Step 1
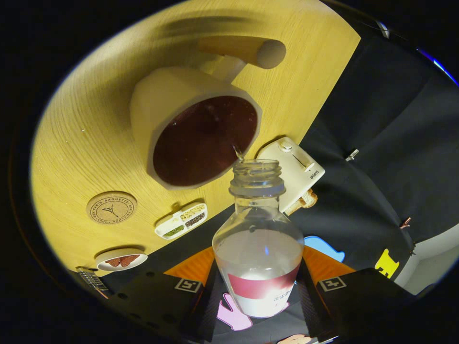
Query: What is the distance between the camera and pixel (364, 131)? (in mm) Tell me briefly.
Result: 691 millimeters.
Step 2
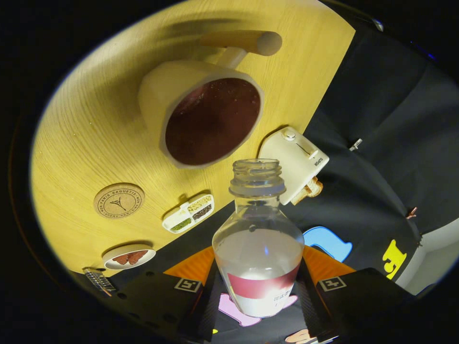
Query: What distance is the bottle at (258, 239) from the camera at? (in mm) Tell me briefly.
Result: The depth is 84 millimeters.
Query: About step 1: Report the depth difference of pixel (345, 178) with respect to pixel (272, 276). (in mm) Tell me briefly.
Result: Around 733 millimeters deeper.
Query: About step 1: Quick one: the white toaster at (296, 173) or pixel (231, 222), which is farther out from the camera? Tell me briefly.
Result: Looks like the white toaster at (296, 173).
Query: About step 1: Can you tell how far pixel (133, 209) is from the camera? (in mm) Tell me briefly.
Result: The camera is 250 millimeters from pixel (133, 209).
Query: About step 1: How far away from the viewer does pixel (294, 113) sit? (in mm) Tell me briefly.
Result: 361 millimeters from the camera.
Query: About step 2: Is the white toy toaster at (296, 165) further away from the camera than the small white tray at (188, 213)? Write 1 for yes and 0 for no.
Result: 0
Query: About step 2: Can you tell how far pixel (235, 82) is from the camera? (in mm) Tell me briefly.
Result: Pixel (235, 82) sits about 76 millimeters away.
